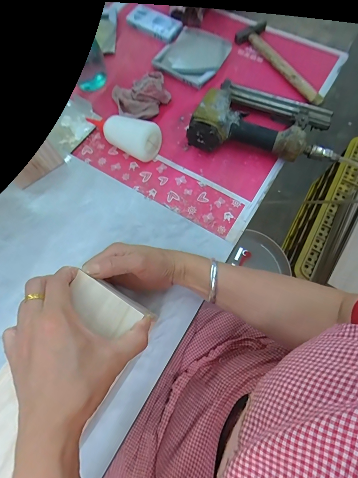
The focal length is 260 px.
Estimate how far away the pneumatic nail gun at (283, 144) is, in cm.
47.4
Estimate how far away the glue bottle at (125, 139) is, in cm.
47.9
